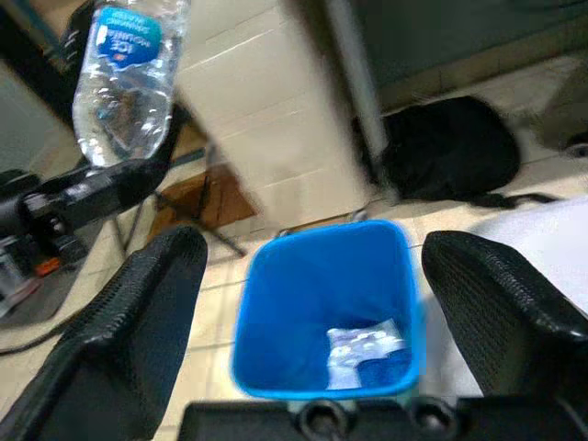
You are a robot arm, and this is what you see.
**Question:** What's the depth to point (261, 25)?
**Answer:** Approximately 68.5 centimeters.

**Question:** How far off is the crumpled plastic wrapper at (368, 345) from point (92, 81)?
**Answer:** ~69.9 centimeters

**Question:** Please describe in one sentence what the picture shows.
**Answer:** The picture shows a robotic gripper with black fingers above a tiled floor, with an open blue container holding a crumpled item, a labelled plastic bottle beside a second robotic device at the left, and a black bag in the background.

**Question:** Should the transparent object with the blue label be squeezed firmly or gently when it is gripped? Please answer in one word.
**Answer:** Gently

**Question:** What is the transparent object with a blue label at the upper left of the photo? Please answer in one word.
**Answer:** Bottle

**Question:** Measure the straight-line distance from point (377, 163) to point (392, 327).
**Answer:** It's about 39.1 centimeters.

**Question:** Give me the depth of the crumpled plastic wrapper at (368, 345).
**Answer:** The camera is 76.5 centimeters from the crumpled plastic wrapper at (368, 345).

